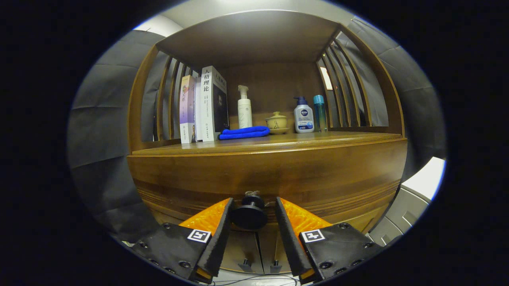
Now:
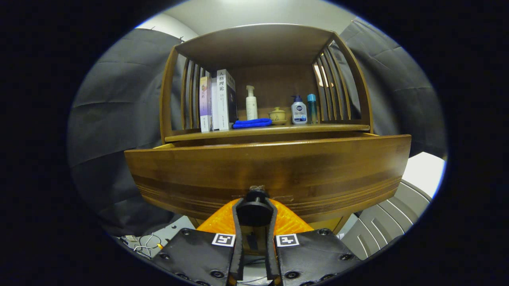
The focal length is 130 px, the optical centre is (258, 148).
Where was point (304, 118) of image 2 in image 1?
[311, 125]
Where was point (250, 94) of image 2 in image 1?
[243, 96]
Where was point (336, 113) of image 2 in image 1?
[350, 117]
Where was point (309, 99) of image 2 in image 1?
[316, 102]
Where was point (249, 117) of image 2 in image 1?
[241, 125]
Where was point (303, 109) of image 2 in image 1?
[309, 114]
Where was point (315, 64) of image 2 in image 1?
[320, 61]
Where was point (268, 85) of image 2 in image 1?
[266, 86]
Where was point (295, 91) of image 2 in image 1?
[298, 92]
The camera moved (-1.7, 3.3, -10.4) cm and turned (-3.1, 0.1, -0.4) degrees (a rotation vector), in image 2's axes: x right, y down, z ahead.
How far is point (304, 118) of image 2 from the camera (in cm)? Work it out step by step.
Match in image 1: (311, 125)
Lens distortion: too large to triangulate
Estimated depth ≈ 49.0 cm
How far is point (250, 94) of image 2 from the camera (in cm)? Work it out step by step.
Match in image 1: (243, 96)
Lens distortion: too large to triangulate
Estimated depth ≈ 49.1 cm
